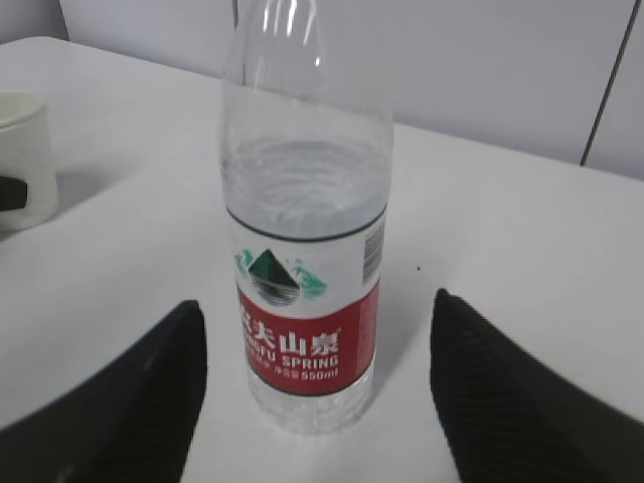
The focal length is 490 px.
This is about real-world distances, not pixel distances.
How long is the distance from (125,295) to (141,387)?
10.26 inches

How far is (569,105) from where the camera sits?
1.494 feet

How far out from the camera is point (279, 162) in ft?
0.515

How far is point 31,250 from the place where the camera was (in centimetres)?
36.0

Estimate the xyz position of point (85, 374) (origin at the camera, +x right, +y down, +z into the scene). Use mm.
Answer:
(-130, 82, 271)

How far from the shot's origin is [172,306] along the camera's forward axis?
31.2cm

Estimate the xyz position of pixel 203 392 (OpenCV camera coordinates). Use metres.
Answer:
(-0.028, 0.040, 0.116)

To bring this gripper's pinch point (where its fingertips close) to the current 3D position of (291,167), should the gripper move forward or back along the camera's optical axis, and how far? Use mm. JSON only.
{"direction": "forward", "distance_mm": 36}

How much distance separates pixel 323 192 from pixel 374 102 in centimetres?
42.0

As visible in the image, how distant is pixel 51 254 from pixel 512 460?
1.180ft

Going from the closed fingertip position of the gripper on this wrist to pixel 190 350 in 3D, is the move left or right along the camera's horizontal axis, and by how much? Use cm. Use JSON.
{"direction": "left", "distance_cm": 2.7}

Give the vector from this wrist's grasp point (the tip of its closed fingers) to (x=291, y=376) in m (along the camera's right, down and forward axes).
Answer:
(-0.013, 0.039, 0.086)

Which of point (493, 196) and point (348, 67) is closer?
point (493, 196)

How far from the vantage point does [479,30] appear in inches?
18.17

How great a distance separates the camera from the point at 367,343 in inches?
8.46

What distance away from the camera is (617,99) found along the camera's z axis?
1.423ft

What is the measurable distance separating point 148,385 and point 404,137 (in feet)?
1.492

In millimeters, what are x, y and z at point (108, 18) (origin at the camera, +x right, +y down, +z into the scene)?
(-319, -302, 735)

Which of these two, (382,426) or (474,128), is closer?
(382,426)

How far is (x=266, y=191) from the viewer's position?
161mm

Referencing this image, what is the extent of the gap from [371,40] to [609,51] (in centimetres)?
22.1

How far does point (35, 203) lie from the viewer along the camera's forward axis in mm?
370

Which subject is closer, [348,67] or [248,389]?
[248,389]

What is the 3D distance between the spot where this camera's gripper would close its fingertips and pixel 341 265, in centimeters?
5.4

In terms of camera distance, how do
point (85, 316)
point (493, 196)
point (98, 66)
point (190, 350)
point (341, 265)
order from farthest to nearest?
point (98, 66) → point (493, 196) → point (85, 316) → point (341, 265) → point (190, 350)

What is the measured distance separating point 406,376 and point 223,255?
0.157 meters

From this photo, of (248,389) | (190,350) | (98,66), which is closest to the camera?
(190,350)
